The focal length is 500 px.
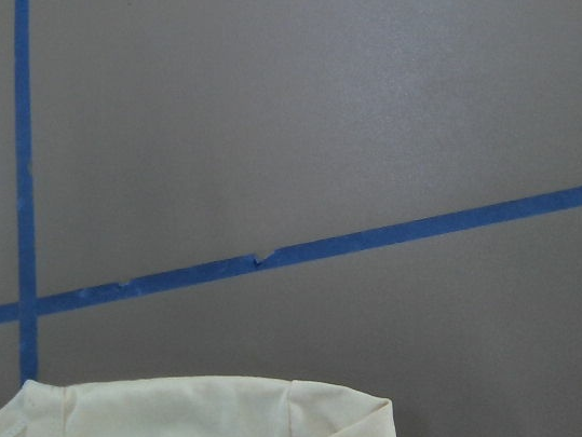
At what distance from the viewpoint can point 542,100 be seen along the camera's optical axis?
272 mm

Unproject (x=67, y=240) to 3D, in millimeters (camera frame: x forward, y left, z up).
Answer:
(281, 125, -12)

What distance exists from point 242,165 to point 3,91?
16.6 cm

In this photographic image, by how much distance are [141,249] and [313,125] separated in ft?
0.387

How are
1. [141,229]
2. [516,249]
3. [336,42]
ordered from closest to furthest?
1. [516,249]
2. [141,229]
3. [336,42]

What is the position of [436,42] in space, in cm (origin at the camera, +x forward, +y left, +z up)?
(29.0, -8.5, 10.3)

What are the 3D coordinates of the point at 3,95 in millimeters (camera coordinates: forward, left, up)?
(315, 181, 78)

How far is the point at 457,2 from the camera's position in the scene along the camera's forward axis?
0.970ft

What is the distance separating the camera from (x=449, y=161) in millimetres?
268

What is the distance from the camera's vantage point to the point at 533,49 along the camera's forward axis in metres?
0.281

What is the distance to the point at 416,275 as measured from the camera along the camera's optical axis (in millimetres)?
253

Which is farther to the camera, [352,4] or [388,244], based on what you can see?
[352,4]

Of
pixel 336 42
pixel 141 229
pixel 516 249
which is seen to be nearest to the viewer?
pixel 516 249

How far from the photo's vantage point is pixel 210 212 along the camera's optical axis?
27.5 cm

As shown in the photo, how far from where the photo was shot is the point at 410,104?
0.919 ft

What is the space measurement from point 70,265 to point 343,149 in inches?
6.46

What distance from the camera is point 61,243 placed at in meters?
0.280

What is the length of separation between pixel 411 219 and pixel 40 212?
0.209 meters

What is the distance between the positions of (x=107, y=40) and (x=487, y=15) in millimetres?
234

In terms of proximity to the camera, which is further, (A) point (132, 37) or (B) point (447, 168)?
(A) point (132, 37)

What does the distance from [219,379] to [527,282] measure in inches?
6.23

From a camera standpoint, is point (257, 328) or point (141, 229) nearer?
point (257, 328)

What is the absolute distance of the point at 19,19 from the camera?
13.05 inches
